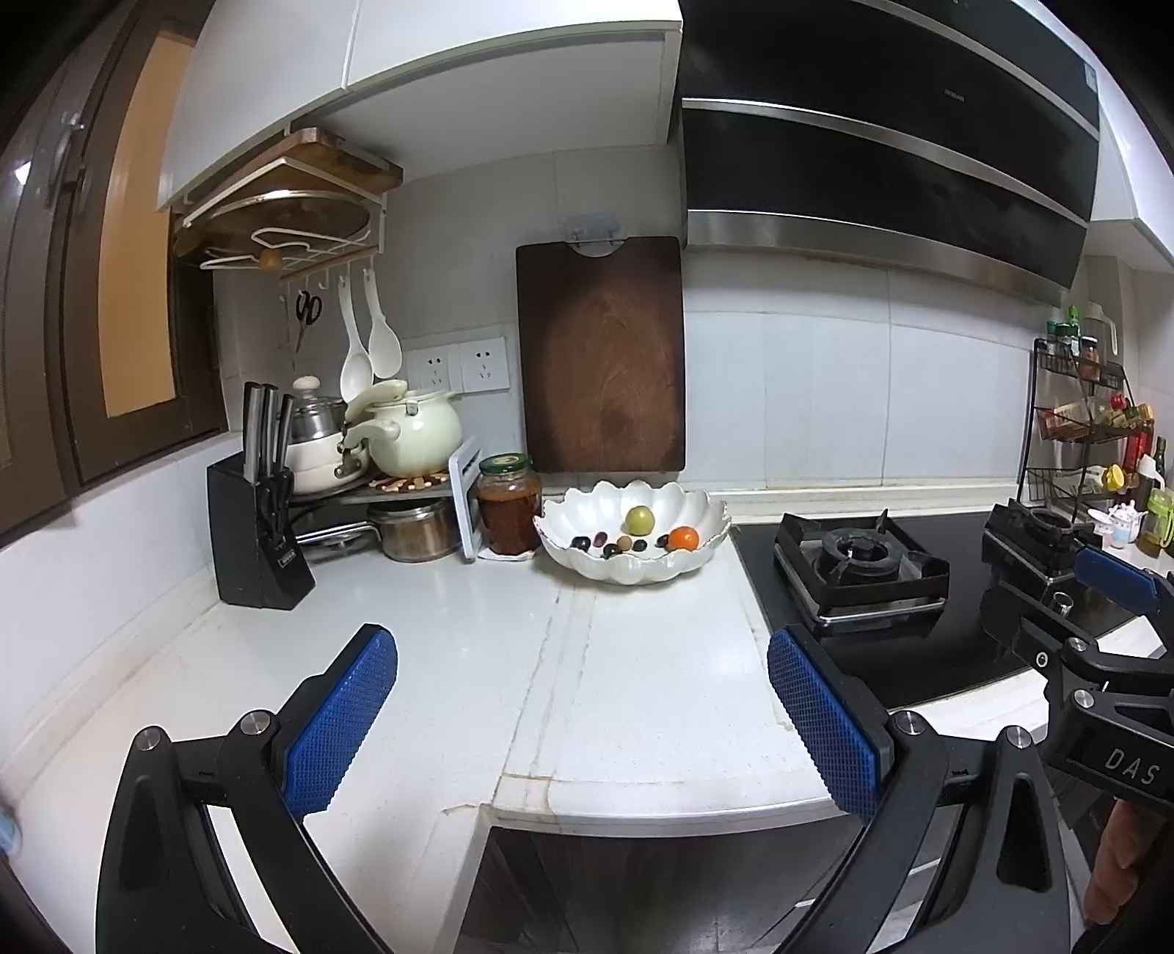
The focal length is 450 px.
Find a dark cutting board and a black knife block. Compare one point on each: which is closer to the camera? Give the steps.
Dark cutting board: pixel (600, 353), depth ~ 69.7 cm
Black knife block: pixel (257, 540), depth ~ 51.0 cm
Comparison: 51.0 < 69.7
Answer: black knife block
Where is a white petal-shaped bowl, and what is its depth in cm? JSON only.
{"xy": [633, 569], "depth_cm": 53.8}
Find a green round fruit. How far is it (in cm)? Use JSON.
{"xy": [639, 519], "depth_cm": 70.6}
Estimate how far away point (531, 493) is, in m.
0.68
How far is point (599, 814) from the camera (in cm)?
27.7
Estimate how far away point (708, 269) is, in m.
0.65
